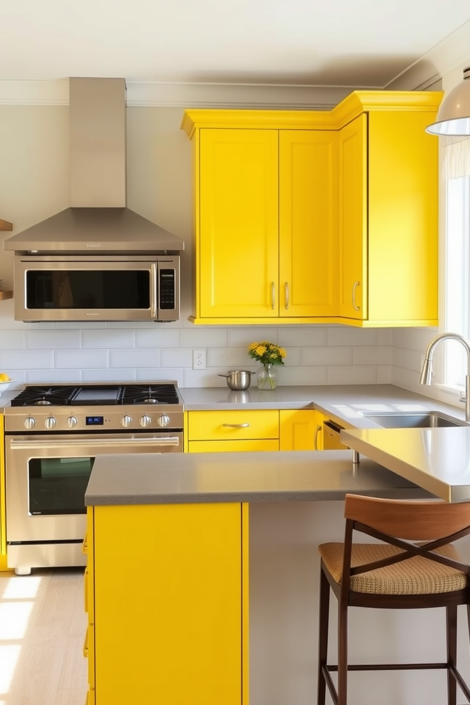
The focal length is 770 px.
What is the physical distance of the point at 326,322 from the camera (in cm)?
417

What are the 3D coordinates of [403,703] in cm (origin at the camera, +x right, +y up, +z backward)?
(53, -111, -249)

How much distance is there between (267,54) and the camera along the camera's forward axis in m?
3.80

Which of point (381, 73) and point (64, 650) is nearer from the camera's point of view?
point (64, 650)

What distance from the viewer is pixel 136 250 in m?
3.98

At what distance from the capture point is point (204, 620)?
6.76 feet

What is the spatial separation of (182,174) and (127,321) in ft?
2.98

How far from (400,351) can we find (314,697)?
2435mm

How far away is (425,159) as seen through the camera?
3825 millimetres

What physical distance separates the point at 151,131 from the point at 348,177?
1.18 metres

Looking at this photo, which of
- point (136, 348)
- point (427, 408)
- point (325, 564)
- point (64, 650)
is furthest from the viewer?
point (136, 348)

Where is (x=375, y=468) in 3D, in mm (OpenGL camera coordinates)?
(418, -344, -2324)

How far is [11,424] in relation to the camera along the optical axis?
12.5 ft

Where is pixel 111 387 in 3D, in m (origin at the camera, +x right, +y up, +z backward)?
(-0.70, -0.20, -4.34)

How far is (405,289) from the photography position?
3851 mm

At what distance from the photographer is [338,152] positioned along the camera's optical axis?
414 cm

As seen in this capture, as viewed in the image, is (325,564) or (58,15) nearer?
(325,564)

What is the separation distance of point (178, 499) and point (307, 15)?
2.24 meters

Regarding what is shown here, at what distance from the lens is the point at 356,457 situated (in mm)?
2332

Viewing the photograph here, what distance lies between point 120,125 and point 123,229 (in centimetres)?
63

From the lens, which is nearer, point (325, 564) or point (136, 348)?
point (325, 564)

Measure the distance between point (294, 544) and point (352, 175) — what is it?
220cm

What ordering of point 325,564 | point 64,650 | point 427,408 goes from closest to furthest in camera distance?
point 325,564 → point 64,650 → point 427,408
